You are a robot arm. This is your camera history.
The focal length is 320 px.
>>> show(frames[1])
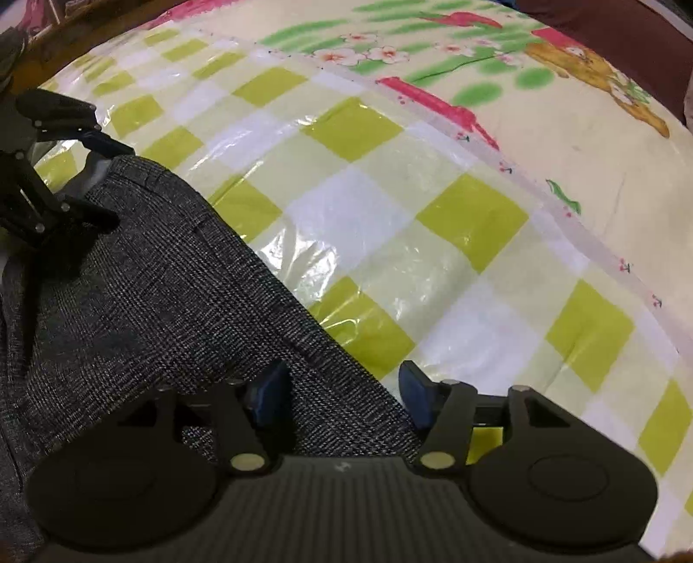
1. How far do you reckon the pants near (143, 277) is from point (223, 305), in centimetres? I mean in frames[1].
My estimate is 5.5 cm.
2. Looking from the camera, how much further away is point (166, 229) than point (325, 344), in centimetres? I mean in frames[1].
It's 2.5 cm farther away.
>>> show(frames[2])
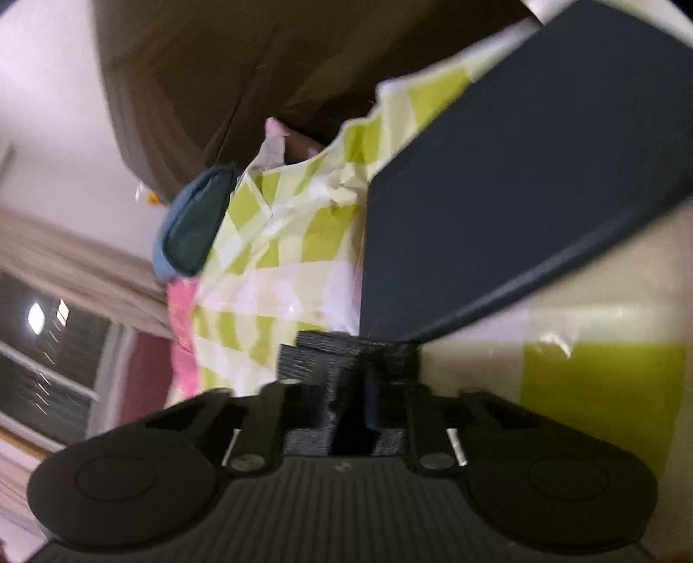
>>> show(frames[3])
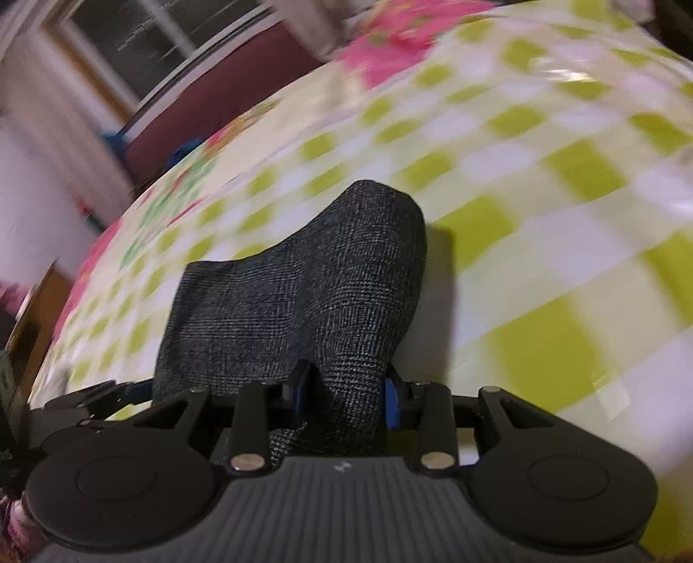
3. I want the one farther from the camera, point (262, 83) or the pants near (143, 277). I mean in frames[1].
The more distant is point (262, 83).
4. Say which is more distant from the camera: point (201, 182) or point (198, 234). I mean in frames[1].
Point (201, 182) is the more distant one.
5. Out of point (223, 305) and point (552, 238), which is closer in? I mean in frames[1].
Point (223, 305).
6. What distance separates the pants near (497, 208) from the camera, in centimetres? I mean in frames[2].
Roughly 12.4 cm from the viewpoint.
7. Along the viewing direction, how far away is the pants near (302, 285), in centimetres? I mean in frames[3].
17.5 cm from the camera.
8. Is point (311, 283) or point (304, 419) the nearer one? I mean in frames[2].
Point (304, 419) is closer to the camera.
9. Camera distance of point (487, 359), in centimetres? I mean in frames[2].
10.7 cm, roughly.
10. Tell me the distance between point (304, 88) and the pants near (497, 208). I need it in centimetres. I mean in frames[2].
I get 34.1 cm.
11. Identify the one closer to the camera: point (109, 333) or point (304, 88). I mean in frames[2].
Point (304, 88) sits closer.
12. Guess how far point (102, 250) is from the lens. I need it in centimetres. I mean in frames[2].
172.3 cm.
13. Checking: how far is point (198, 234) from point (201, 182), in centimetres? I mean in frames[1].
About 7.5 cm, straight-line.
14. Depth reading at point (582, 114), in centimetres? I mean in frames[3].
Depth: 20.3 cm.
